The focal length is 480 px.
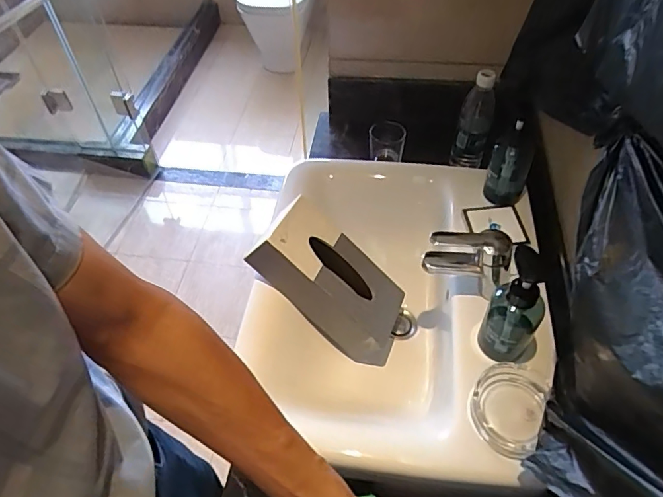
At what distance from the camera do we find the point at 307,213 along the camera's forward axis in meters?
0.74

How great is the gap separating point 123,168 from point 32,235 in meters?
1.95

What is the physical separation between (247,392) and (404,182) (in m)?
0.58

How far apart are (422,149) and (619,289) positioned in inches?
30.91

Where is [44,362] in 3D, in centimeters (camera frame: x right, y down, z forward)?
(-17.0, 6.8, 28.5)

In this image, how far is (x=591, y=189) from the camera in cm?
52.6

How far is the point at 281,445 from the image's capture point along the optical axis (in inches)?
16.58

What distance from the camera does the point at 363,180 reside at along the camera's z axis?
0.90 m

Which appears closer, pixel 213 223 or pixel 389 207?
pixel 389 207

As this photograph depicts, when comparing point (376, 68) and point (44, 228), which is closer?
point (44, 228)

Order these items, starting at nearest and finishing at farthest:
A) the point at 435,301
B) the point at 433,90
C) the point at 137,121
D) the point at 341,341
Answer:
the point at 341,341, the point at 435,301, the point at 433,90, the point at 137,121

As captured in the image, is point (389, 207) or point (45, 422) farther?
point (389, 207)

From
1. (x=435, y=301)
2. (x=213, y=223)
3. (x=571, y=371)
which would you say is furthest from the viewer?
(x=213, y=223)

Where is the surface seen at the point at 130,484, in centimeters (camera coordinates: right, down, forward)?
(-16.2, 18.9, 38.6)

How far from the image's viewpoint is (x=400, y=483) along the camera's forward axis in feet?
2.03

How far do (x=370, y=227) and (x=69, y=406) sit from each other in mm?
638

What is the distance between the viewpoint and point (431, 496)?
2.054 feet

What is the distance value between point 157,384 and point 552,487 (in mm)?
398

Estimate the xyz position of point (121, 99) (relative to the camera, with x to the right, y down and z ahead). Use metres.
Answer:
(-0.810, -0.574, 1.847)

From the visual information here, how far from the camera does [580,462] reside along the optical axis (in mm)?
484

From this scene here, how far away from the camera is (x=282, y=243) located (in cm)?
68.2

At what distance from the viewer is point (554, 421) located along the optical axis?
1.687ft

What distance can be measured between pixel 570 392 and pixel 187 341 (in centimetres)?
42.1
